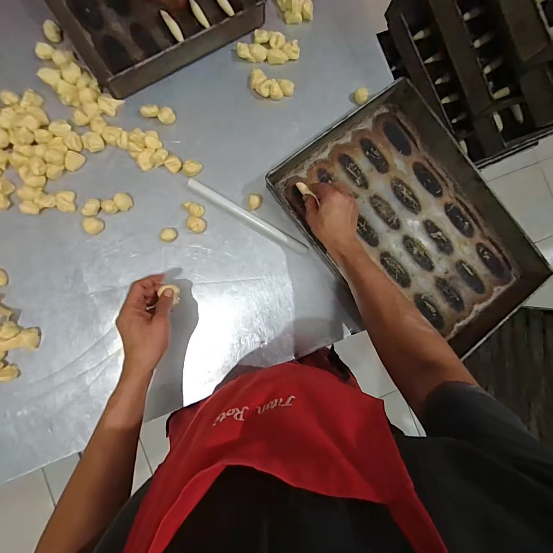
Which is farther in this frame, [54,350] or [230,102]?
[230,102]

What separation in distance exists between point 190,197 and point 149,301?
0.221 meters

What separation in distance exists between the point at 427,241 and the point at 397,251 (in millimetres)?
70

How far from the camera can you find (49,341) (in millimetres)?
570

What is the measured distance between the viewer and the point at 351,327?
61.9cm

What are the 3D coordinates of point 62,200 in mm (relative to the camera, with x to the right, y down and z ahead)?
(-401, -143, 575)

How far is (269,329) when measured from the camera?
0.605 m

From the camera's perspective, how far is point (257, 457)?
0.851ft

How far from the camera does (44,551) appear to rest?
0.349 meters

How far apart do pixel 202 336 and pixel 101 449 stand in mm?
236

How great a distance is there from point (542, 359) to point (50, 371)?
4.401 feet

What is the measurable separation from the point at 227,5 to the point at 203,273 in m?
0.557

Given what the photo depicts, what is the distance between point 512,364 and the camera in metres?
1.084

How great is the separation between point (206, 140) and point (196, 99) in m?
0.089

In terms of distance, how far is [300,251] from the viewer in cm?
61.1

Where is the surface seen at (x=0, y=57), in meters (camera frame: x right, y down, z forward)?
(-0.539, -0.428, 0.591)

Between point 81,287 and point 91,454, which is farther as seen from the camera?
point 81,287

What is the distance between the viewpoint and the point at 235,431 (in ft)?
1.081

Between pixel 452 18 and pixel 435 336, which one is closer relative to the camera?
pixel 435 336

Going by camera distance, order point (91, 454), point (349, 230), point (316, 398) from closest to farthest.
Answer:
point (316, 398), point (91, 454), point (349, 230)

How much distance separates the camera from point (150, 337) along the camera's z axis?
46.4 centimetres

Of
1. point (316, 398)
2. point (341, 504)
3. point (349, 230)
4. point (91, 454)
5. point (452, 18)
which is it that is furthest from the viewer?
point (452, 18)

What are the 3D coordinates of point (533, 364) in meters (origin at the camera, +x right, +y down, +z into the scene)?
(0.860, 0.292, 1.011)
